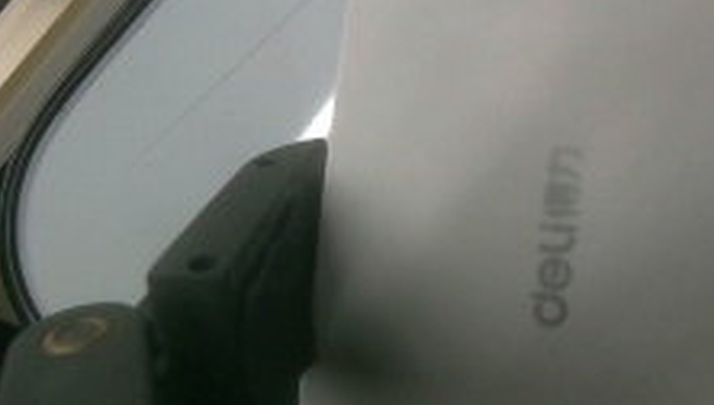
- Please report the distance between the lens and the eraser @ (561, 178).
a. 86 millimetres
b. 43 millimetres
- a.
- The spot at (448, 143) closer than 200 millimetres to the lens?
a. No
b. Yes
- b.
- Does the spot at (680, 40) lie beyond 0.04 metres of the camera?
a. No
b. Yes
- b.
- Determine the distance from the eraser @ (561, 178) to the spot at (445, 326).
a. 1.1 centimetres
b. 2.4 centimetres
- b.
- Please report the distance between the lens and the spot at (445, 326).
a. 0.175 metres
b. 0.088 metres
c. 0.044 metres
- b.
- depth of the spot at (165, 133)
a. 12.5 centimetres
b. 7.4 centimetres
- a.
